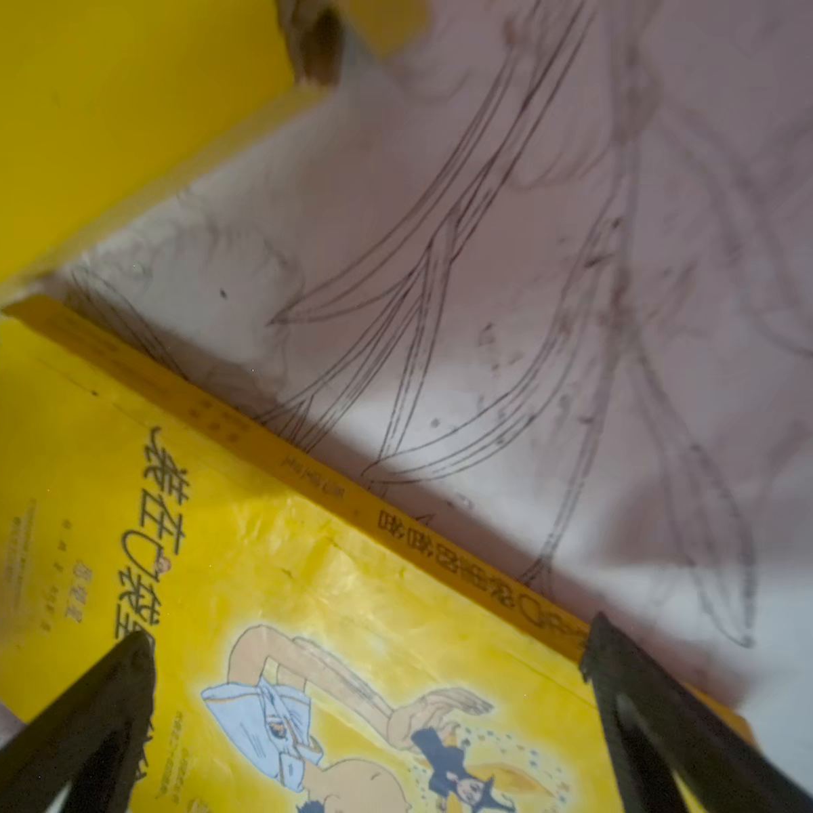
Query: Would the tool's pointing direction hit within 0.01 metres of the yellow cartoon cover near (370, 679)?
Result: no
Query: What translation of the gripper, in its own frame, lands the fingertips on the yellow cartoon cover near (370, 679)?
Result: right 0.001 metres; down 0.029 metres; forward 0.015 metres
